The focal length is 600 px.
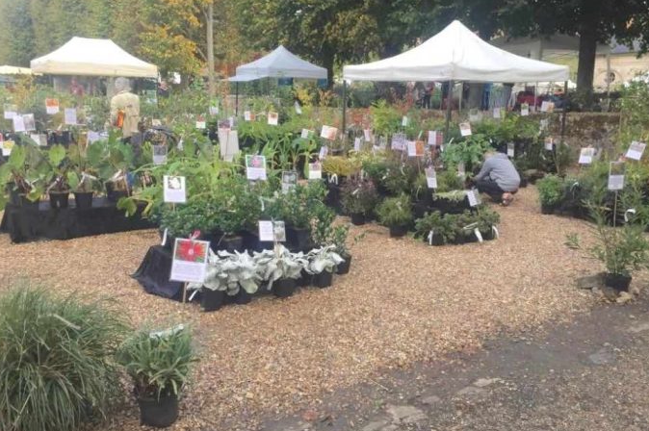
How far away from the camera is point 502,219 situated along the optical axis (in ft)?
24.0

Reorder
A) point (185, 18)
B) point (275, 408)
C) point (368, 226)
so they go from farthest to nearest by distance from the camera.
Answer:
point (185, 18) > point (368, 226) > point (275, 408)

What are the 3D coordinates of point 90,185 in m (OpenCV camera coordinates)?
(-2.35, -0.31, 6.05)

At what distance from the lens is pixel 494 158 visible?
8.16 metres

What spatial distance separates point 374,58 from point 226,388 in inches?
1003

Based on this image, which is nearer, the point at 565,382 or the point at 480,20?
the point at 565,382

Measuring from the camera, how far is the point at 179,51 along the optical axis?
2603 centimetres

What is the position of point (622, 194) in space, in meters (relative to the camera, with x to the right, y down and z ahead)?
(3.34, -0.23, 6.77)

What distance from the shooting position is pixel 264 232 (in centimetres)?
430

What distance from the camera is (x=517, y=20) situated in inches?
602

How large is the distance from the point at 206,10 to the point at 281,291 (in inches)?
1002

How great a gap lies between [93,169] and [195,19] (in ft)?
70.8

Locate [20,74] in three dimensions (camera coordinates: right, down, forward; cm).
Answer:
(-833, -387, 1646)

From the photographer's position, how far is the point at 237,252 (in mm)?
4388

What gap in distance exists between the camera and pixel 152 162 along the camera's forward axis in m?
6.57

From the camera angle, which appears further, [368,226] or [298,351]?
[368,226]

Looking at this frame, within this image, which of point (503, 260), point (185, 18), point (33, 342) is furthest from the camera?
point (185, 18)

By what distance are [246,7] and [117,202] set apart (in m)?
21.7

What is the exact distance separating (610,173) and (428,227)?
2.14 m

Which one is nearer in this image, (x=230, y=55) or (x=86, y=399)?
(x=86, y=399)

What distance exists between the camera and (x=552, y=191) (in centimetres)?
762

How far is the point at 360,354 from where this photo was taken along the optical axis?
3633mm

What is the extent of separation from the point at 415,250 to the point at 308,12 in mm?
16738
